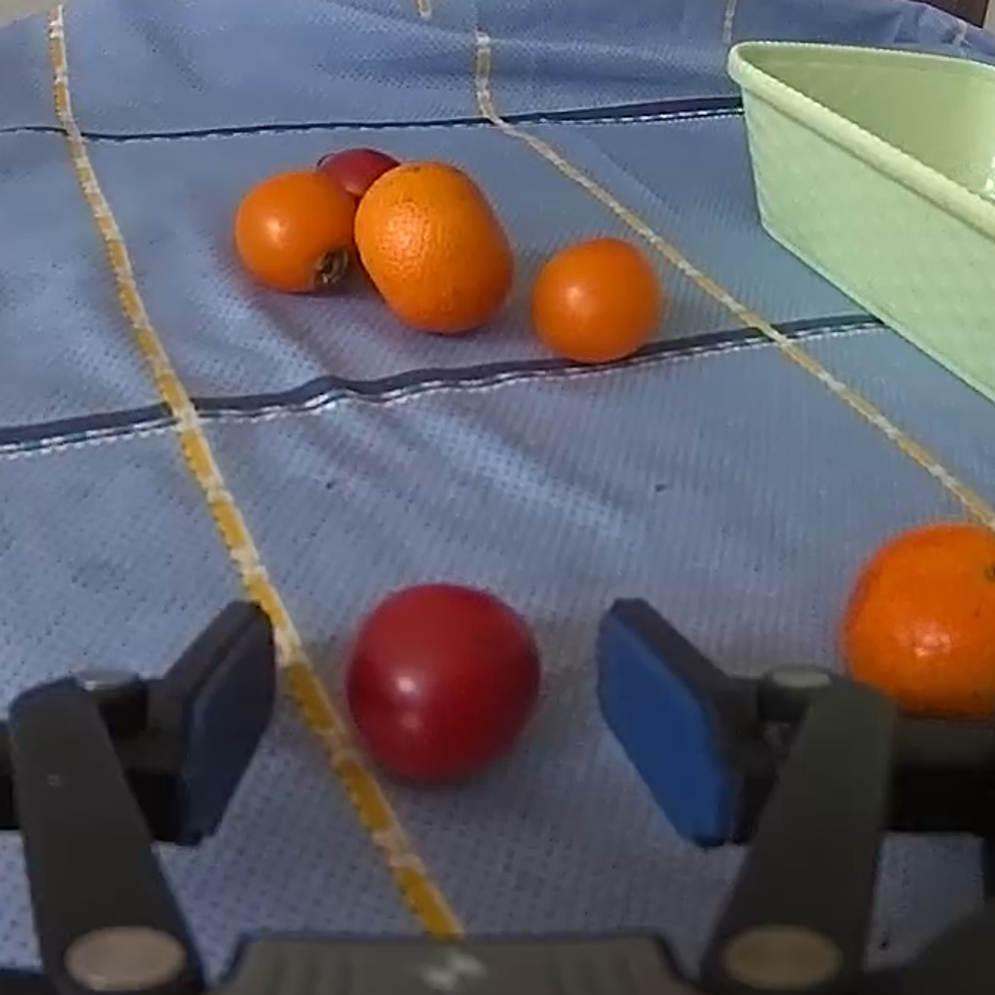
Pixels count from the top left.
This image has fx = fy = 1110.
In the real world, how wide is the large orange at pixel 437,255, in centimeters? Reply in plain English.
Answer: Close to 3.1 cm.
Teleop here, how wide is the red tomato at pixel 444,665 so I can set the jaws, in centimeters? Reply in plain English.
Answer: Close to 2.6 cm.
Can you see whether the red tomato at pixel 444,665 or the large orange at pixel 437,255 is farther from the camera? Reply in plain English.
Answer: Probably the large orange.
